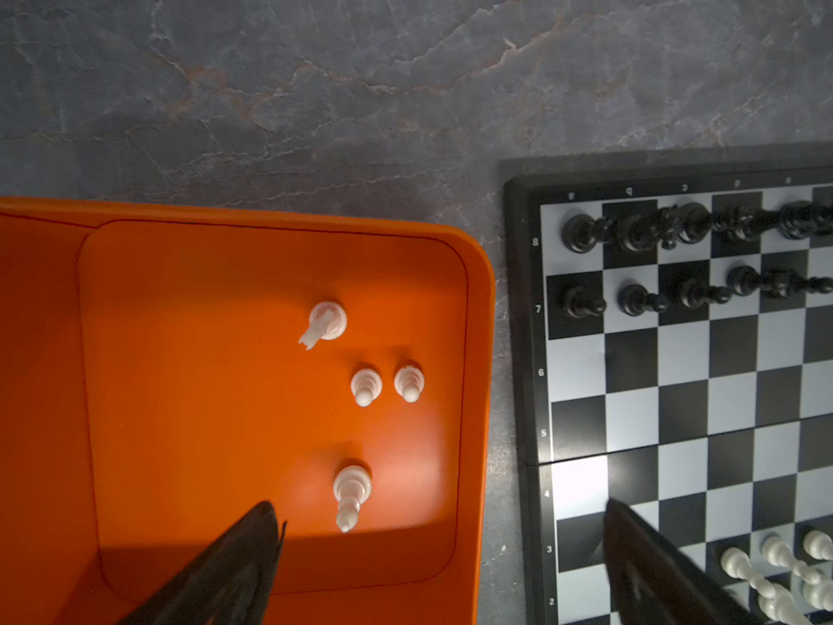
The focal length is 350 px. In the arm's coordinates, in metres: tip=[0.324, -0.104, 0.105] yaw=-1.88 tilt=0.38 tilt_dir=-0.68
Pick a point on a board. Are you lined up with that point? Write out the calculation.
Board: at (745, 415)
Going straight down, the gripper lands at: (413, 398)
Error right in the image ≈ 0.194 m
Error up in the image ≈ -0.015 m
Image right, in the arm's axes = (cos(yaw), sin(yaw)) = (cos(-1.88), sin(-1.88)) = (-0.304, -0.953)
Image up, in the arm's axes = (-sin(yaw), cos(yaw)) = (0.953, -0.304)
Move = error right × image right + error up × image up = 0.194 × (-0.304, -0.953) + (-0.015) × (0.953, -0.304) = (-0.073, -0.180) m
Target = tip + move = (0.324, -0.104) + (-0.073, -0.180) = (0.251, -0.284) m
Distance to move = √((-0.073)² + (-0.180)²) = 0.194 m
Lined up (within 0.02 m)? 0.194 ≥ 0.02, so no
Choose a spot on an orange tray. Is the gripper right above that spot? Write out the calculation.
Orange tray: at (141, 409)
Going straight down, the gripper lands at: (413, 398)
Error right in the image ≈ -0.134 m
Error up in the image ≈ 0.001 m
Image right, in the arm's axes = (cos(yaw), sin(yaw)) = (cos(-1.88), sin(-1.88)) = (-0.304, -0.953)
Image up, in the arm's axes = (-sin(yaw), cos(yaw)) = (0.953, -0.304)
Move = error right × image right + error up × image up = -0.134 × (-0.304, -0.953) + 0.001 × (0.953, -0.304) = (0.042, 0.127) m
Target = tip + move = (0.324, -0.104) + (0.042, 0.127) = (0.366, 0.023) m
Distance to move = √(0.042² + 0.127²) = 0.134 m
Lined up (within 0.02 m)? 0.134 ≥ 0.02, so no
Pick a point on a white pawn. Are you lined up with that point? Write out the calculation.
White pawn: at (818, 545)
Going straight down, the gripper lands at: (413, 398)
Error right in the image ≈ 0.250 m
Error up in the image ≈ -0.095 m
Image right, in the arm's axes = (cos(yaw), sin(yaw)) = (cos(-1.88), sin(-1.88)) = (-0.304, -0.953)
Image up, in the arm's axes = (-sin(yaw), cos(yaw)) = (0.953, -0.304)
Move = error right × image right + error up × image up = 0.250 × (-0.304, -0.953) + (-0.095) × (0.953, -0.304) = (-0.167, -0.209) m
Target = tip + move = (0.324, -0.104) + (-0.167, -0.209) = (0.157, -0.313) m
Distance to move = √((-0.167)² + (-0.209)²) = 0.268 m
Lined up (within 0.02 m)? 0.268 ≥ 0.02, so no
